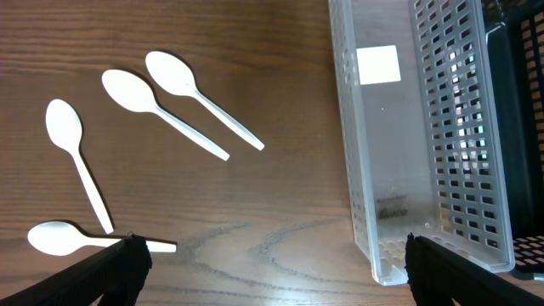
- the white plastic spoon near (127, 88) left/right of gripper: left
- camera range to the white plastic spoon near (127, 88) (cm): 32.0
